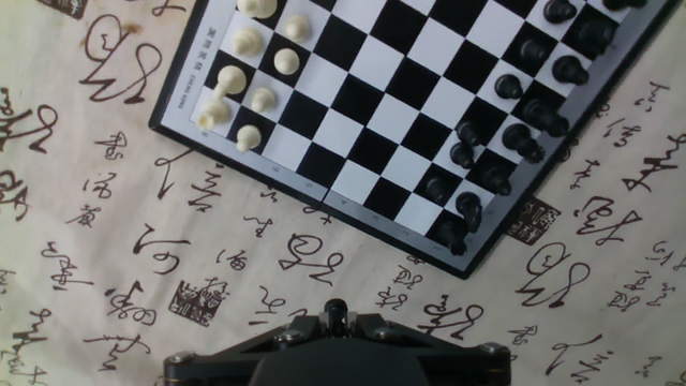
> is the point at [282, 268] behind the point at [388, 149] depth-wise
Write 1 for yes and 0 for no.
1
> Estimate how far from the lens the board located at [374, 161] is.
0.286 m
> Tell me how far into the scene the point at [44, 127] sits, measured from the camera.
0.294 m
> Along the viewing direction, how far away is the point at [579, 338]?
0.351 m
